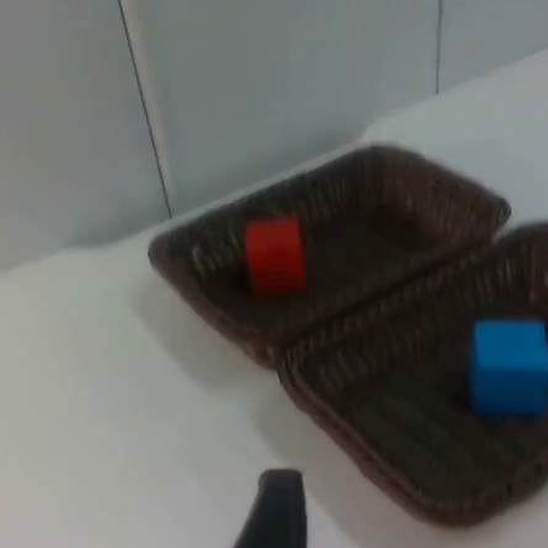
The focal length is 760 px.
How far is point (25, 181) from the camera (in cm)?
76.3
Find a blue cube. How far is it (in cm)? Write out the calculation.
Position in the image: (510, 356)
Edges: (509, 414), (512, 319)
Size in pixels = √((512 − 509)² + (414 − 319)²) = 95 px
True size ≈ 6.8 cm
Distance = focal length × true size ÷ size in pixels = 760 × 6.8 ÷ 95 = 54.4 cm
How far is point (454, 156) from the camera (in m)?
0.874
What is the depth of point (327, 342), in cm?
57.0
